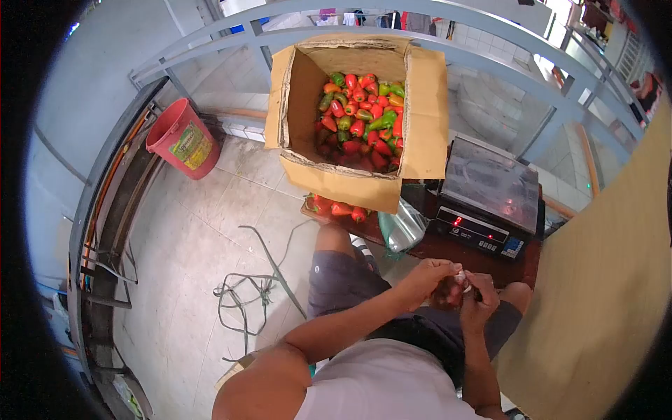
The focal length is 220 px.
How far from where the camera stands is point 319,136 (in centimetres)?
70.3

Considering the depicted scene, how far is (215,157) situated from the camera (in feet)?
4.77

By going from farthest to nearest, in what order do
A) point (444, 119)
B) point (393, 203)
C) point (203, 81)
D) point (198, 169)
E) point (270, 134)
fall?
1. point (203, 81)
2. point (198, 169)
3. point (270, 134)
4. point (393, 203)
5. point (444, 119)

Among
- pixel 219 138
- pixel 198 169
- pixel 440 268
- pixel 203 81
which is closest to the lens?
pixel 440 268

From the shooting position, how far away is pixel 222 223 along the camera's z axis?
1.23m

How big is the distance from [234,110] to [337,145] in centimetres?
123.0

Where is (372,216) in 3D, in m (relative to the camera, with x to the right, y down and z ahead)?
(0.049, 0.053, 0.656)

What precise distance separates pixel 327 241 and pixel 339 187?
0.17m

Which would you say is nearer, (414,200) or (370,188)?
(370,188)

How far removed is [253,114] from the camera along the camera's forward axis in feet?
4.33

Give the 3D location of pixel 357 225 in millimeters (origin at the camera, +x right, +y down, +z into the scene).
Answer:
(3, 80, 649)

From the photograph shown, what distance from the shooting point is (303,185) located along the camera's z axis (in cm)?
54.4

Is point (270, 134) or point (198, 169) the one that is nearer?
point (270, 134)

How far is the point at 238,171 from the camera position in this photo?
55.41 inches

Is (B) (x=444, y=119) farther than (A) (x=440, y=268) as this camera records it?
Yes

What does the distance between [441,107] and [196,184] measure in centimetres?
188.2

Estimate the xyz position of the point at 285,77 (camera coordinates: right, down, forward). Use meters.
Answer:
(-0.185, -0.314, 0.475)

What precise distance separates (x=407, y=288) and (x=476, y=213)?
36.3cm

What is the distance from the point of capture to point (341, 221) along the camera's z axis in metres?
0.67

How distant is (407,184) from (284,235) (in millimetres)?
758

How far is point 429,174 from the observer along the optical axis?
17.41 inches

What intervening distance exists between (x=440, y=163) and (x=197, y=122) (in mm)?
1720

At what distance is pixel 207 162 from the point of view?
141.0 cm
